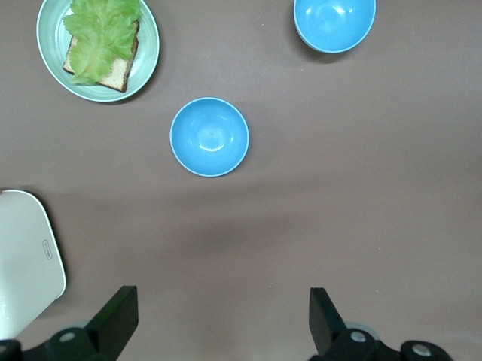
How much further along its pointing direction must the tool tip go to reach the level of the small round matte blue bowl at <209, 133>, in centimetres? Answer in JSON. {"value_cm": 38.5}
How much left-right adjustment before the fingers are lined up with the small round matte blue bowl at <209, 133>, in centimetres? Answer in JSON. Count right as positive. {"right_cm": -5.2}
